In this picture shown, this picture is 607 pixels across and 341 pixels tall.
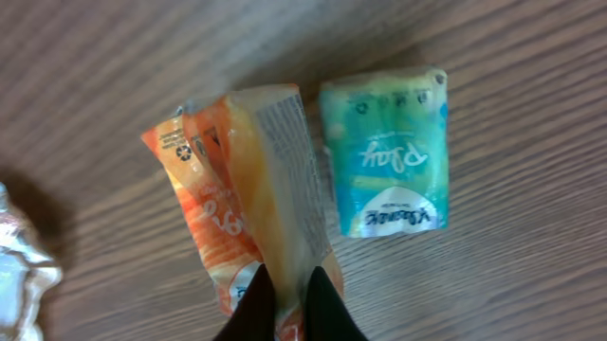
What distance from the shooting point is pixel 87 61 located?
0.151 metres

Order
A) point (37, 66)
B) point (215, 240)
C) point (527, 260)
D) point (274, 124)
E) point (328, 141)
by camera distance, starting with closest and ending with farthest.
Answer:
1. point (274, 124)
2. point (215, 240)
3. point (328, 141)
4. point (37, 66)
5. point (527, 260)

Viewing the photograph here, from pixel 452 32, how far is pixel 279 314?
138 mm

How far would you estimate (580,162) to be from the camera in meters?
0.157

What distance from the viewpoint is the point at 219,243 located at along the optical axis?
104 mm

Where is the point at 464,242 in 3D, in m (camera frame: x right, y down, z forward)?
(0.096, 0.043, 0.179)

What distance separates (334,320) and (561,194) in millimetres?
171

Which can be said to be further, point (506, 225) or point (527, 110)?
point (506, 225)

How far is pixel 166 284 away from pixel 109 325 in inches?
2.56

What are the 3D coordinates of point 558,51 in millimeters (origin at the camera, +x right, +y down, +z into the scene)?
(117, -54, 138)

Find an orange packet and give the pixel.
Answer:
(237,189)

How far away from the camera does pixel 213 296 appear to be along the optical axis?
20.5 centimetres

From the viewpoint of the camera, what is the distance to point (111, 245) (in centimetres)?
19.5

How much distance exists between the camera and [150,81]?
0.154 m

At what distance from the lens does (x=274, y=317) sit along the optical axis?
0.248 ft

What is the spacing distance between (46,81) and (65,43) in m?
0.024

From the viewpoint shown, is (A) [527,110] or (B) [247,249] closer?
(B) [247,249]

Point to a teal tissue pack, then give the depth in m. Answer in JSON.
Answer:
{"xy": [385, 151], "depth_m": 0.127}

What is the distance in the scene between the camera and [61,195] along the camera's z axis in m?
0.182
